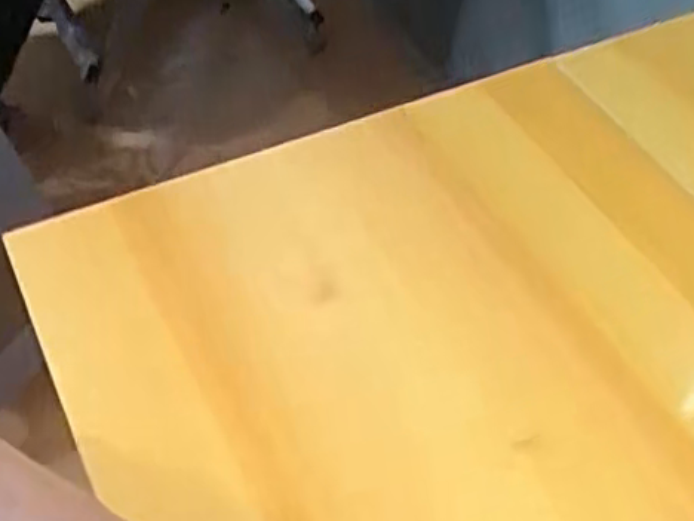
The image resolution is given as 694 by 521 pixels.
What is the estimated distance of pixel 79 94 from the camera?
127.1 cm

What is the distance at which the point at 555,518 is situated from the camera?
294 mm

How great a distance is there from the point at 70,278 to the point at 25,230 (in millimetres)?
28

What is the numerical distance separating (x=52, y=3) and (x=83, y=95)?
13.0 centimetres

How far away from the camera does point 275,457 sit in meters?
0.32

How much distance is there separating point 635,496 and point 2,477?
0.21m

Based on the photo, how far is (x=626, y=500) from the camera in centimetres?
29.4

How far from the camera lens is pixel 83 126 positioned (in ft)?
4.20

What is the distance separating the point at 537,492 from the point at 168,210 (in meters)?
0.20

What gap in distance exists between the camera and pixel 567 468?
0.30m

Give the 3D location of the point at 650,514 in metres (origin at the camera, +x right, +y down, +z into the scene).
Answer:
(0.107, 0.090, 0.290)

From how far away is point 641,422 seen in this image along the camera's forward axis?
309 mm

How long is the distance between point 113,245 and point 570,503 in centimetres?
22.4

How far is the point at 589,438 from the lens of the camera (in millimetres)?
306

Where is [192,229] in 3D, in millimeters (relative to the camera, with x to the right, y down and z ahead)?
(-68, -14, 382)

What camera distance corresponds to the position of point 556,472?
0.30 m

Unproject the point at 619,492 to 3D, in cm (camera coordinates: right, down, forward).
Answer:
(9.8, 8.3, 29.6)

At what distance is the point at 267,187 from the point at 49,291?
107 millimetres
